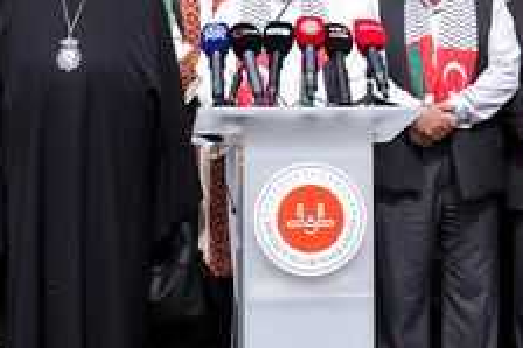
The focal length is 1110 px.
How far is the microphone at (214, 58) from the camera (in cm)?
303.9
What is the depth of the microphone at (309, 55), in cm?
319.3
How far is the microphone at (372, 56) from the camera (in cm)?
309.2
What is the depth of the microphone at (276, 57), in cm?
301.4
